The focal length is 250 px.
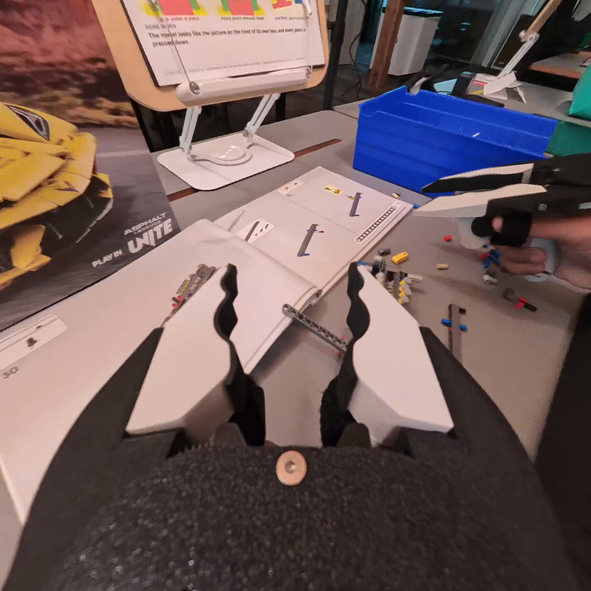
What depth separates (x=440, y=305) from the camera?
0.284m

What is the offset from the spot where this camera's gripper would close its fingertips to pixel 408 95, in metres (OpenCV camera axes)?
(0.236, -0.403, 0.365)

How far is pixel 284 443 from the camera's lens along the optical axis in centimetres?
18.9

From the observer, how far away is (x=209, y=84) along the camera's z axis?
0.975 ft

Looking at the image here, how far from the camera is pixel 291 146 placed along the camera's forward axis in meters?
0.533

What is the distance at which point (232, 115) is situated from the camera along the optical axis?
252.9cm

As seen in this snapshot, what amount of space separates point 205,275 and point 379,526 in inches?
10.49

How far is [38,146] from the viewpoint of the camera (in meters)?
0.187

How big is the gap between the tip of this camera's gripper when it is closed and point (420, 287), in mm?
211

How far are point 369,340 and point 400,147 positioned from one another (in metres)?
0.441

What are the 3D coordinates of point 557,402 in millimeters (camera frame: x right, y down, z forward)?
(225, 92, 213)

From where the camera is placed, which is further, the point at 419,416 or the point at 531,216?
the point at 531,216

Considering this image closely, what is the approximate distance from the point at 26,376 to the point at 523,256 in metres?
0.477

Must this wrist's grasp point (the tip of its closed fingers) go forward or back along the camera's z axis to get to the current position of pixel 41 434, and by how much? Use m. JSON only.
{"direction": "forward", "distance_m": 0.028}

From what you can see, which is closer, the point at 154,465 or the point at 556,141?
the point at 154,465

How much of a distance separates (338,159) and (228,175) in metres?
0.232

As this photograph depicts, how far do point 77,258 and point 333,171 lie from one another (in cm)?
42.0

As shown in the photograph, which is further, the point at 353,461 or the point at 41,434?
the point at 41,434

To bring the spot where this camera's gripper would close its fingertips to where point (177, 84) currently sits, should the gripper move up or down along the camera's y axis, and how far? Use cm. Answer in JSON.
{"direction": "up", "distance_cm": 23.5}

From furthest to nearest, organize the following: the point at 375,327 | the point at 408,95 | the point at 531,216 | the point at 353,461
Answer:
1. the point at 408,95
2. the point at 531,216
3. the point at 375,327
4. the point at 353,461

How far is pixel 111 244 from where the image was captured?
261mm

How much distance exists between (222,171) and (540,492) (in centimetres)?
50.2

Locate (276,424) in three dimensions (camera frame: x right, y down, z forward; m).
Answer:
(-0.015, 0.103, 0.196)

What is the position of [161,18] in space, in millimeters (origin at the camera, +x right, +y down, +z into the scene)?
(-143, -296, 265)

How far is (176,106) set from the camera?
0.301m

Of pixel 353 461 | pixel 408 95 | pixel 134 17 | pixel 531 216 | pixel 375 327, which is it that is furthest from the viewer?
pixel 408 95

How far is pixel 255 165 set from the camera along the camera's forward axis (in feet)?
1.512
